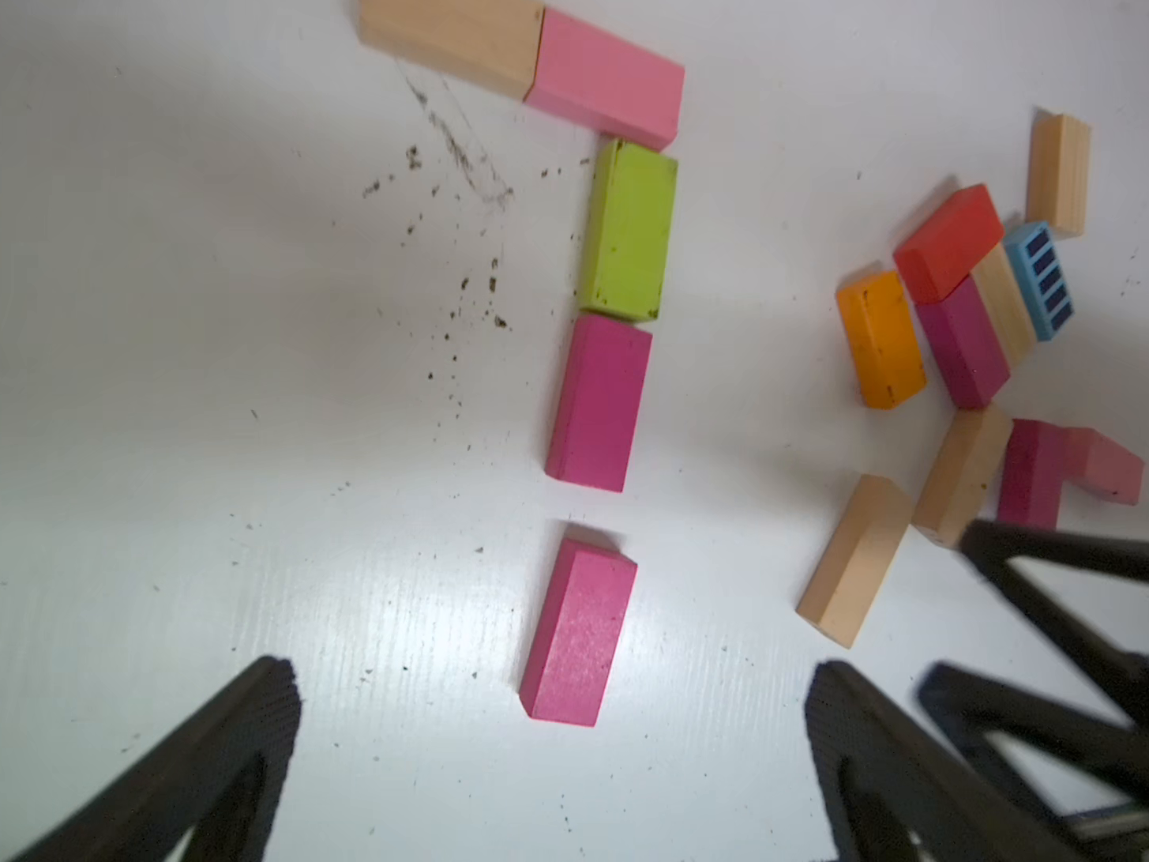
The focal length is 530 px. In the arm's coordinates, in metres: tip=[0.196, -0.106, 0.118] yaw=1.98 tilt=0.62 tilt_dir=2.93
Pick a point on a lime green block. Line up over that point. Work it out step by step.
Lime green block: pixel (627, 231)
Where the gripper would land: (445, 539)
Offset right in the picture ≈ 0.065 m
Offset up in the picture ≈ 0.108 m
Picture right, in the arm's axes = (cos(yaw), sin(yaw)) = (cos(1.98), sin(1.98)) = (-0.398, 0.917)
Picture up, in the arm's axes = (-sin(yaw), cos(yaw)) = (-0.917, -0.398)
Move = offset right × picture right + offset up × picture up = 0.065 × (-0.398, 0.917) + 0.108 × (-0.917, -0.398) = (-0.125, 0.017) m
Target = tip + move = (0.196, -0.106) + (-0.125, 0.017) = (0.071, -0.089) m
Length of the move = √((-0.125)² + 0.017²) = 0.126 m
Lined up before moving (within 0.02 m)? 0.126 ≥ 0.02, so no
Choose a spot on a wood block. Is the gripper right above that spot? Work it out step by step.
Wood block: pixel (448, 17)
Where the gripper would land: (445, 539)
Offset right in the picture ≈ -0.003 m
Offset up in the picture ≈ 0.168 m
Picture right, in the arm's axes = (cos(yaw), sin(yaw)) = (cos(1.98), sin(1.98)) = (-0.398, 0.917)
Picture up, in the arm's axes = (-sin(yaw), cos(yaw)) = (-0.917, -0.398)
Move = offset right × picture right + offset up × picture up = -0.003 × (-0.398, 0.917) + 0.168 × (-0.917, -0.398) = (-0.153, -0.070) m
Target = tip + move = (0.196, -0.106) + (-0.153, -0.070) = (0.043, -0.176) m
Length of the move = √((-0.153)² + (-0.070)²) = 0.168 m
Lined up (within 0.02 m)? 0.168 ≥ 0.02, so no
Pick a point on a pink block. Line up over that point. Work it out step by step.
Pink block: pixel (607, 78)
Where the gripper would land: (445, 539)
Offset right in the picture ≈ 0.055 m
Offset up in the picture ≈ 0.160 m
Picture right, in the arm's axes = (cos(yaw), sin(yaw)) = (cos(1.98), sin(1.98)) = (-0.398, 0.917)
Picture up, in the arm's axes = (-sin(yaw), cos(yaw)) = (-0.917, -0.398)
Move = offset right × picture right + offset up × picture up = 0.055 × (-0.398, 0.917) + 0.160 × (-0.917, -0.398) = (-0.169, -0.013) m
Target = tip + move = (0.196, -0.106) + (-0.169, -0.013) = (0.027, -0.119) m
Length of the move = √((-0.169)² + (-0.013)²) = 0.169 m
Lined up before moving (within 0.02 m)? 0.169 ≥ 0.02, so no
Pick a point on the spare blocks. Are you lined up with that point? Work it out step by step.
Spare blocks: pixel (949, 242)
Where the gripper would land: (445, 539)
Offset right in the picture ≈ 0.245 m
Offset up in the picture ≈ 0.120 m
Picture right, in the arm's axes = (cos(yaw), sin(yaw)) = (cos(1.98), sin(1.98)) = (-0.398, 0.917)
Picture up, in the arm's axes = (-sin(yaw), cos(yaw)) = (-0.917, -0.398)
Move = offset right × picture right + offset up × picture up = 0.245 × (-0.398, 0.917) + 0.120 × (-0.917, -0.398) = (-0.208, 0.177) m
Target = tip + move = (0.196, -0.106) + (-0.208, 0.177) = (-0.012, 0.071) m
Length of the move = √((-0.208)² + 0.177²) = 0.273 m
Lined up (within 0.02 m)? 0.273 ≥ 0.02, so no
